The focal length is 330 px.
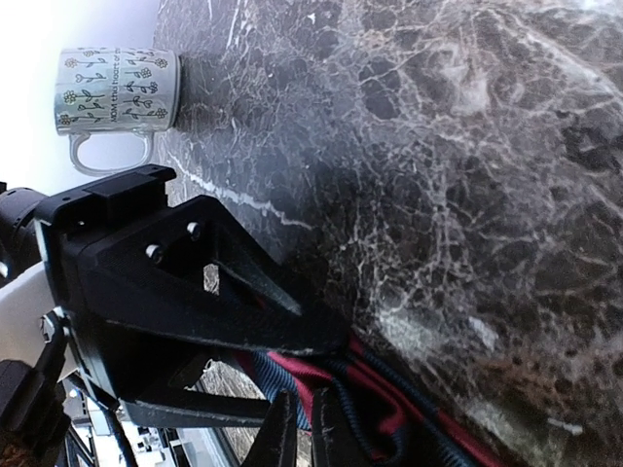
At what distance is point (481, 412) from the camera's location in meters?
0.06

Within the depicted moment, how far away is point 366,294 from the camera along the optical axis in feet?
0.32

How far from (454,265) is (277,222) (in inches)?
3.28

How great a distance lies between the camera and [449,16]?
0.201ft

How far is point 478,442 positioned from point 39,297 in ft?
0.52

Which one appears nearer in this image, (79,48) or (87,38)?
(79,48)

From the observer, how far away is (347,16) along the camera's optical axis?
0.294 ft

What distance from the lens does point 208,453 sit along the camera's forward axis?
0.35 metres

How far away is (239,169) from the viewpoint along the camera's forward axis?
17.1 centimetres

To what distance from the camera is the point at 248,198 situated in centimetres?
16.4

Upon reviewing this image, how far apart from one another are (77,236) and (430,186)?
10.3 centimetres

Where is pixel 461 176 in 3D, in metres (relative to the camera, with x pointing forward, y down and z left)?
(0.067, -0.013, -0.035)

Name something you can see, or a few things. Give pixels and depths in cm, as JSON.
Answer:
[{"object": "flowered mug", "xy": [118, 89], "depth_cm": 24.2}]

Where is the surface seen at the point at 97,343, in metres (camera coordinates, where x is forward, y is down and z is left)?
(0.095, 0.037, 0.070)

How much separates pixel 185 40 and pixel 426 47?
27.9 cm

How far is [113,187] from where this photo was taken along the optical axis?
0.11 meters

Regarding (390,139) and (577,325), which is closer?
(577,325)

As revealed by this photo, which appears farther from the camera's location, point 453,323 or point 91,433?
point 91,433
